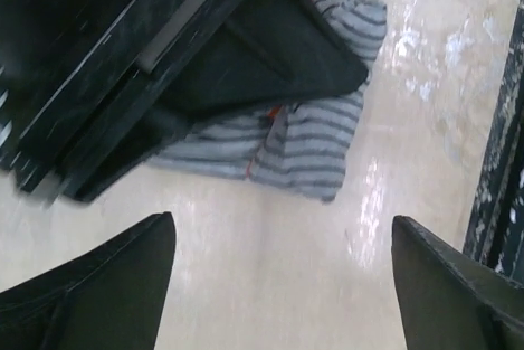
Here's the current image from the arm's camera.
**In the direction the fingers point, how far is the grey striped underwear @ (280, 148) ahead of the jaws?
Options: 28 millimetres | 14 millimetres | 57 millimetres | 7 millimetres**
57 millimetres

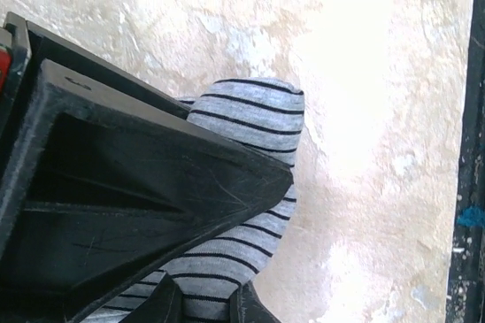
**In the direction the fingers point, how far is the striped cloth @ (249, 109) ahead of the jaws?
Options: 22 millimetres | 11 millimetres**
22 millimetres

